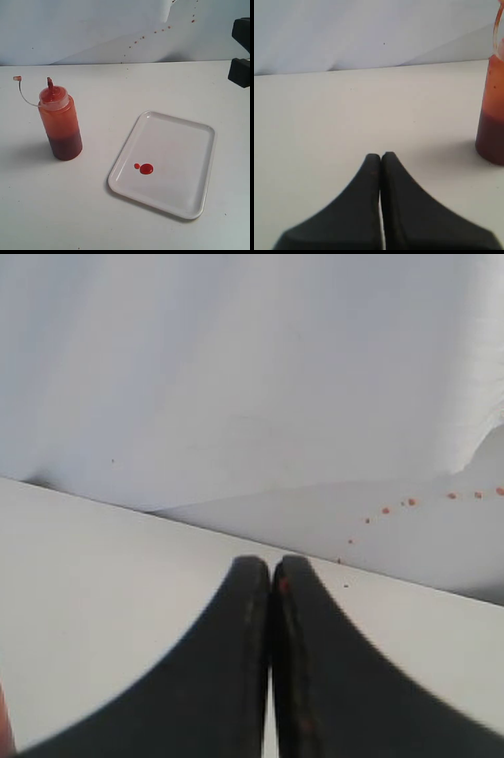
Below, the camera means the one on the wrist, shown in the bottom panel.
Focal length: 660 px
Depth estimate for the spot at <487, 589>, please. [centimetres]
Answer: I'd say 68.0 centimeters.
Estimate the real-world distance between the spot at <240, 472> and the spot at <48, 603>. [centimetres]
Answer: Roughly 24.0 centimeters.
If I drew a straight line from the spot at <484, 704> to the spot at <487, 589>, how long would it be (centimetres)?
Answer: About 14.8 centimeters.
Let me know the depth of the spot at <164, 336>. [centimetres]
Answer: The spot at <164, 336> sits about 68.4 centimeters away.
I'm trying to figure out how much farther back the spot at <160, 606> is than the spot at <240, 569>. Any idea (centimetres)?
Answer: Just about 56.5 centimeters.
